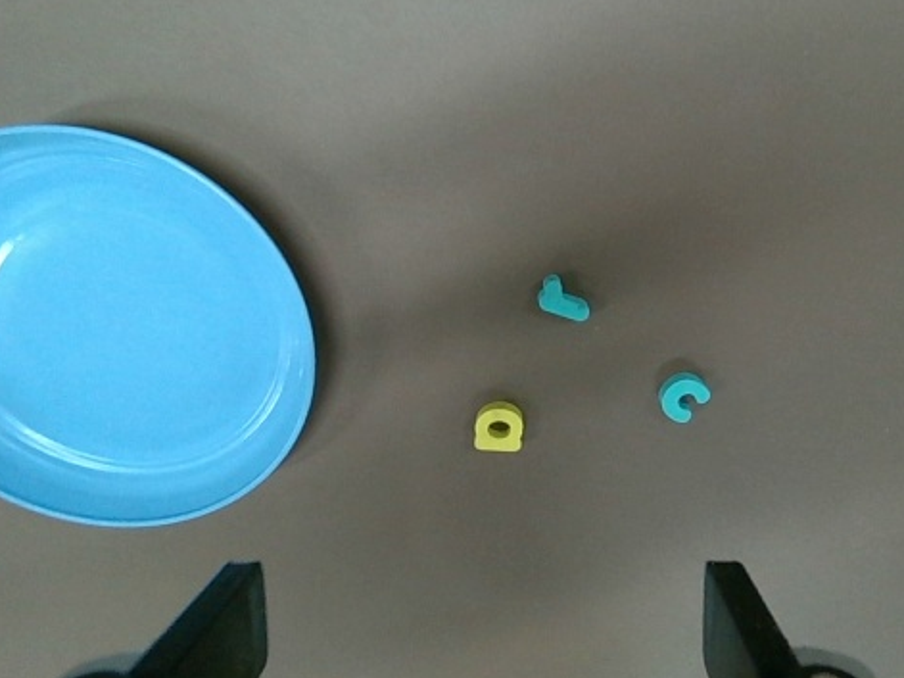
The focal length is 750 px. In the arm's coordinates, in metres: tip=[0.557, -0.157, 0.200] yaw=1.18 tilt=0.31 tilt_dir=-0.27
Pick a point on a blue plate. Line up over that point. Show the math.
Blue plate: at (116, 340)
Spot straight below the gripper: (493, 259)
Gap right in the picture ≈ -0.183 m
Gap up in the picture ≈ -0.031 m
Picture right, in the arm's axes = (cos(yaw), sin(yaw)) = (cos(1.18), sin(1.18)) = (0.381, 0.925)
Picture up, in the arm's axes = (-sin(yaw), cos(yaw)) = (-0.925, 0.381)
Move = gap right * picture right + gap up * picture up = -0.183 * (0.381, 0.925) + (-0.031) * (-0.925, 0.381) = (-0.041, -0.181) m
Goal = tip + move = (0.557, -0.157) + (-0.041, -0.181) = (0.516, -0.338) m
Distance to move = sqrt((-0.041)^2 + (-0.181)^2) = 0.186 m
Lined up before the move (within 0.02 m)? 0.186 >= 0.02, so no
